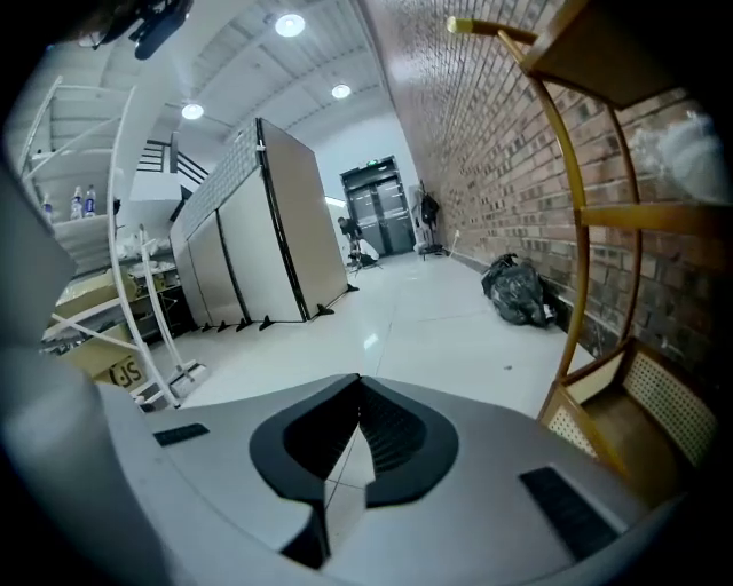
Prompt: Work out which of pixel x=477, y=277 and pixel x=385, y=133 is closer to the camera.
Response: pixel x=477, y=277

Prompt: Work out which of pixel x=243, y=299 and pixel x=499, y=264 is closer to the camera.
Response: pixel x=499, y=264

Prompt: Work out which of pixel x=215, y=221 and pixel x=485, y=362 is closer to the camera.
Response: pixel x=485, y=362

